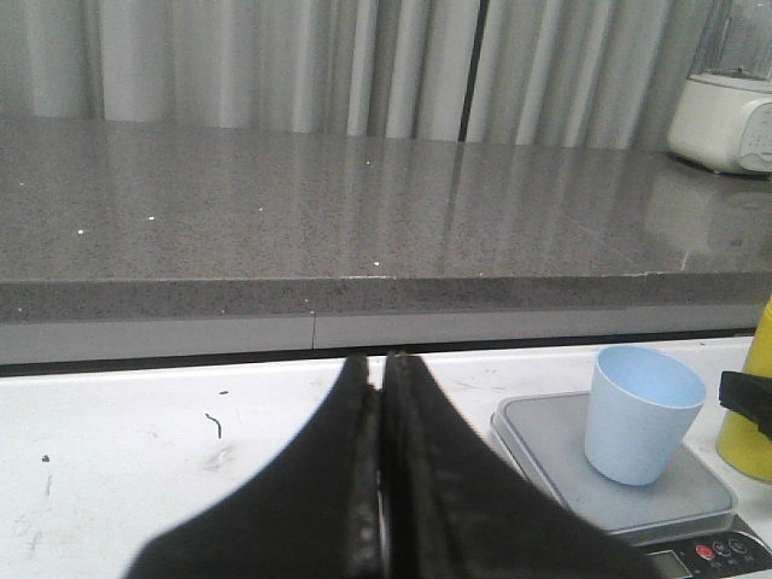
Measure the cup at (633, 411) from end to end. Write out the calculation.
Physical size ≈ 10.1 cm
Opposite edges: (603, 473), (663, 354)
Apparent size = √((663 - 603)² + (473 - 354)²) = 133 px
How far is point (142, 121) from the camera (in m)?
1.101
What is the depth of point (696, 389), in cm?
41.8
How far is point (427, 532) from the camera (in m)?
0.068
